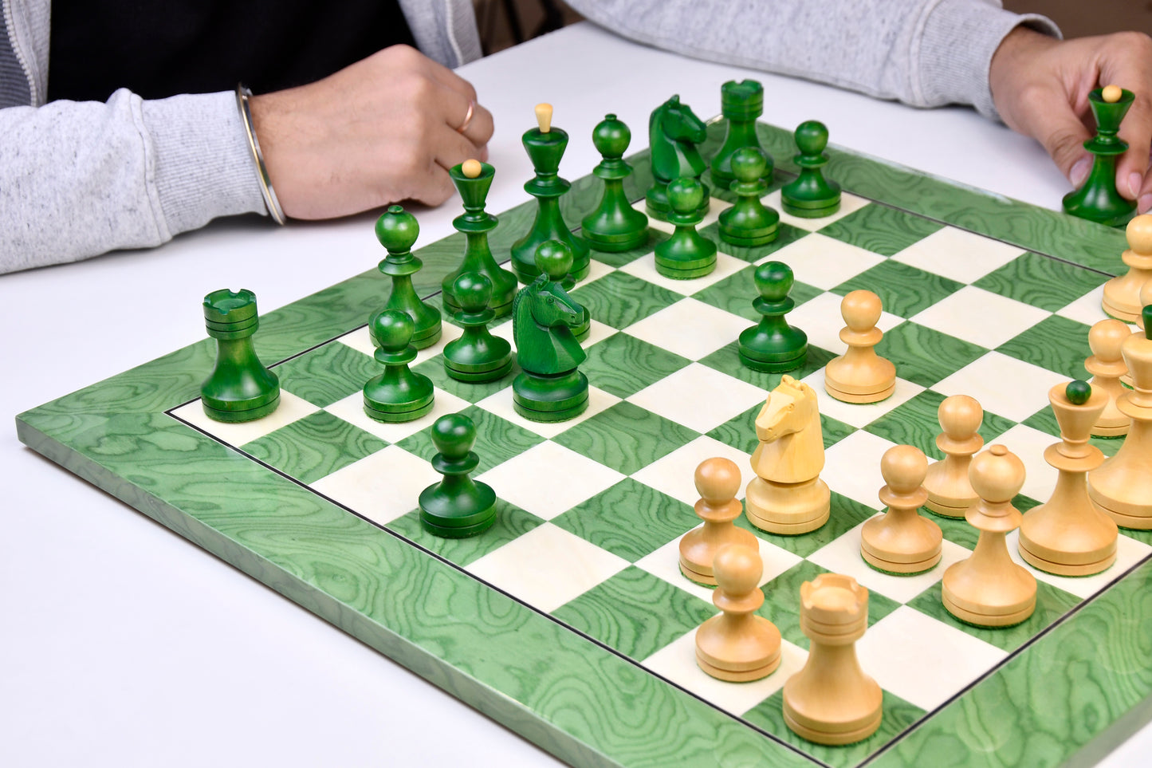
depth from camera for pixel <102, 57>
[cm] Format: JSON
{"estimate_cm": 110.4}
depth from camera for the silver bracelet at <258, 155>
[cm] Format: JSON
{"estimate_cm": 95.5}
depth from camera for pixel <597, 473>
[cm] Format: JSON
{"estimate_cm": 77.0}
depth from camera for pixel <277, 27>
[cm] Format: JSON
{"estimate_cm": 116.5}
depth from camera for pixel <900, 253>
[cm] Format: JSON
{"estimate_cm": 92.5}
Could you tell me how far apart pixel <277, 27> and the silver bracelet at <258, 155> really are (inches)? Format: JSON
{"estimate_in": 9.1}
